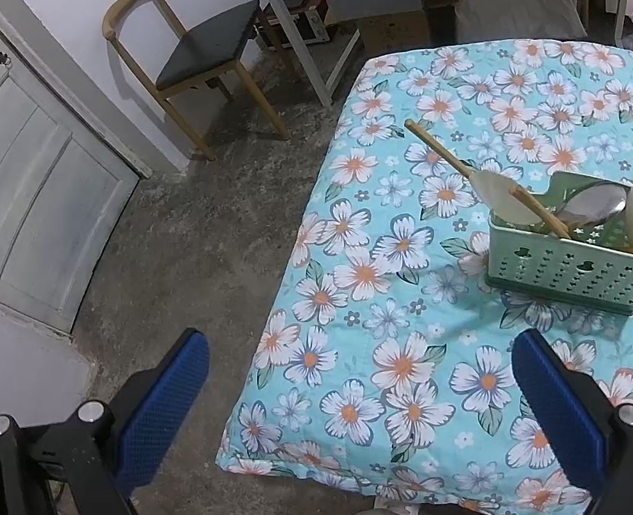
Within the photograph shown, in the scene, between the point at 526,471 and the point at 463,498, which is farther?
the point at 463,498

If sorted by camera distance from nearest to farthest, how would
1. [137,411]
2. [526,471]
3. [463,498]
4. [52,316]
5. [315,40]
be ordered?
[137,411] → [526,471] → [463,498] → [52,316] → [315,40]

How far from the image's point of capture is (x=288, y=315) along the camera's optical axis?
0.45 metres

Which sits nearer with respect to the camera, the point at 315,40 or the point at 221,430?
the point at 221,430

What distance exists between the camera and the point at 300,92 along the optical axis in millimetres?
1404

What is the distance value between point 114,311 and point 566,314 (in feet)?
4.68

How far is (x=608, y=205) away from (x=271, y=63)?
5.505 ft

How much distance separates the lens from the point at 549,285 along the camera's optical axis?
32.3 cm

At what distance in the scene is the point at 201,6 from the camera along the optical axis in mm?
1252

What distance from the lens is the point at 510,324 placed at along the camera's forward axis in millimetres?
345

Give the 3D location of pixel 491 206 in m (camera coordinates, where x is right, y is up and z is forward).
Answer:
(0.135, 0.038, 0.268)

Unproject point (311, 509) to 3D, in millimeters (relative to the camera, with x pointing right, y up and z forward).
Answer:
(-28, -612, 770)

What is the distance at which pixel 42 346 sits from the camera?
104.4cm

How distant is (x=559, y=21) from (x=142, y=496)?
2159mm

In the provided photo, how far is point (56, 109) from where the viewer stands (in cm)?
111.0

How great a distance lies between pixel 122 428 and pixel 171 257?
1.30 m

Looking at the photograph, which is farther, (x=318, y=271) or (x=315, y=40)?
(x=315, y=40)

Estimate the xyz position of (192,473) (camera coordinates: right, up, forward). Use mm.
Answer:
(-367, -617, 910)

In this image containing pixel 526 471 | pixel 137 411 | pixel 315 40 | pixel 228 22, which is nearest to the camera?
pixel 137 411

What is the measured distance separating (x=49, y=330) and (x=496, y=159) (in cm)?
165.8

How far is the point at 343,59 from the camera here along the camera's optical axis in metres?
1.32

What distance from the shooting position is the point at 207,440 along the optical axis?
94.0 centimetres

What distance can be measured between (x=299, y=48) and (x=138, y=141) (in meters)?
0.73
